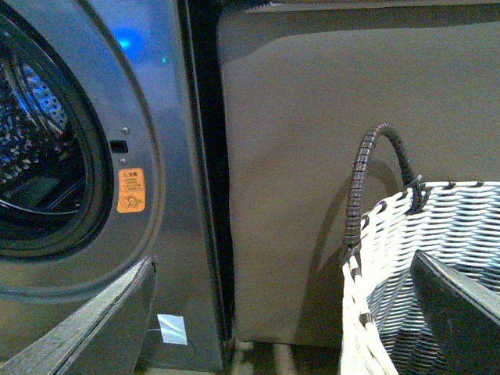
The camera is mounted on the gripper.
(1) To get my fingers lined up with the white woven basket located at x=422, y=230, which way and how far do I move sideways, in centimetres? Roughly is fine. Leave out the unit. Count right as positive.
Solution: 19
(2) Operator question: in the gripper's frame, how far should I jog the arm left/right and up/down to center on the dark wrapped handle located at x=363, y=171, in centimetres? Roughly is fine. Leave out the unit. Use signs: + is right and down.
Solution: 8, 4
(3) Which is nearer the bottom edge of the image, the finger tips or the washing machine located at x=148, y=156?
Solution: the finger tips
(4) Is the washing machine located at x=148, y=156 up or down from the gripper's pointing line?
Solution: down
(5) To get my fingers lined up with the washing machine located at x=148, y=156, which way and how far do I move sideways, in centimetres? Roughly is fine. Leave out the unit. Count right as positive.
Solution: -13
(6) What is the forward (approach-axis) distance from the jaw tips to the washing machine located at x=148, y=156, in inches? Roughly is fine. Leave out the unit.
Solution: 10
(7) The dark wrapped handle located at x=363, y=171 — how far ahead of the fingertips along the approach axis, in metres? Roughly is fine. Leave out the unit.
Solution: 0.14
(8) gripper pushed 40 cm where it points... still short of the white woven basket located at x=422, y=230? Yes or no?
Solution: no
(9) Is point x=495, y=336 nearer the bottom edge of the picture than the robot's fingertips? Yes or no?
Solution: yes
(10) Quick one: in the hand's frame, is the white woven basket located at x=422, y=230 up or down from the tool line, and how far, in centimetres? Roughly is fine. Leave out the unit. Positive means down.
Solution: 15
